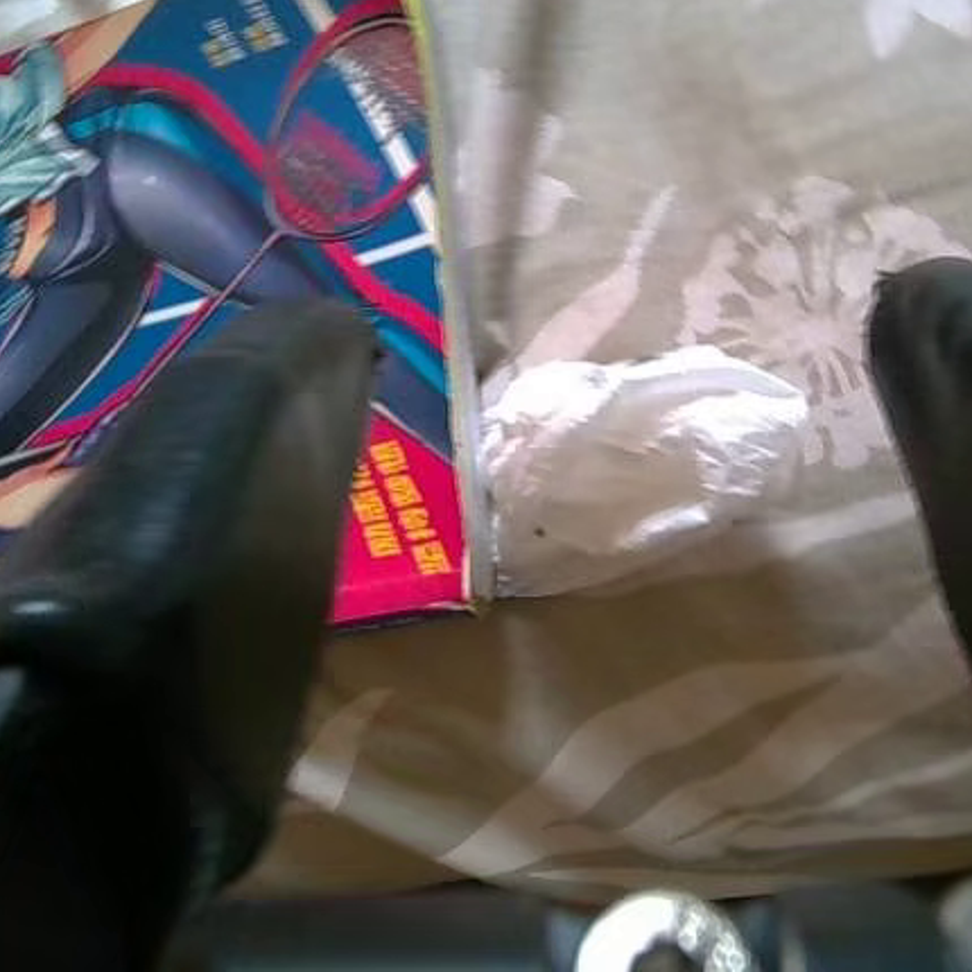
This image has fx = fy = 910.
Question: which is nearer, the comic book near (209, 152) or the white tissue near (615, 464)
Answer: The white tissue

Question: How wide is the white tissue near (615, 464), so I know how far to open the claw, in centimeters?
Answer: ~3.5 cm

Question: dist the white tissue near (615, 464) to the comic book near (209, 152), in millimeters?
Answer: ~112 mm

